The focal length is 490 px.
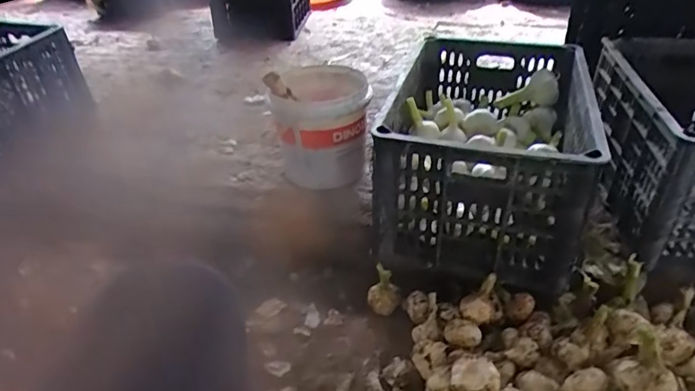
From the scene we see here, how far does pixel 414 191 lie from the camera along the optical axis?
0.697 m

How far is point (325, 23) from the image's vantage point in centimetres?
170.3

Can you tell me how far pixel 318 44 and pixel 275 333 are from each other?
3.672ft

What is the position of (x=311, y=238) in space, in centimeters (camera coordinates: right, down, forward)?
(-8.2, 9.7, 110.9)

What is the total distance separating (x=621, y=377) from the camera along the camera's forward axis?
569 millimetres

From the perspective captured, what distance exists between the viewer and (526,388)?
0.632 meters

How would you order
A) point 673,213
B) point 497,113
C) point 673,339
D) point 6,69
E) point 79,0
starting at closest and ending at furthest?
point 673,339, point 673,213, point 497,113, point 6,69, point 79,0

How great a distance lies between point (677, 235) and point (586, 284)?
140 millimetres

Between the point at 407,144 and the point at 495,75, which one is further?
the point at 495,75

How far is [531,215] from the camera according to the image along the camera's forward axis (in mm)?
657

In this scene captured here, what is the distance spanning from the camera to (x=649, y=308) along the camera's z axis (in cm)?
73.1

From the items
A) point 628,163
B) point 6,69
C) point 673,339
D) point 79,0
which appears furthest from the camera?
point 79,0

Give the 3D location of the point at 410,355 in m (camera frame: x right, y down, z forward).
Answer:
(0.093, 0.236, 0.726)

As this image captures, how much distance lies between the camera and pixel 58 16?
2055 mm

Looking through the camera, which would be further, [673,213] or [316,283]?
[316,283]

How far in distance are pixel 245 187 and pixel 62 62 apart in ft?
1.719

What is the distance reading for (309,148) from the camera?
3.068 feet

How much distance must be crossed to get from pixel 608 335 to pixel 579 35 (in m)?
0.675

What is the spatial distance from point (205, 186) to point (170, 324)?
1.005ft

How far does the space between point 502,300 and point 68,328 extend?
796 mm

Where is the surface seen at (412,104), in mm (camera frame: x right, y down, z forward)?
(109, -153, 828)

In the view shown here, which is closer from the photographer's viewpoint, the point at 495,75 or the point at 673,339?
the point at 673,339

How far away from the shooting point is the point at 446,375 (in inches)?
25.98
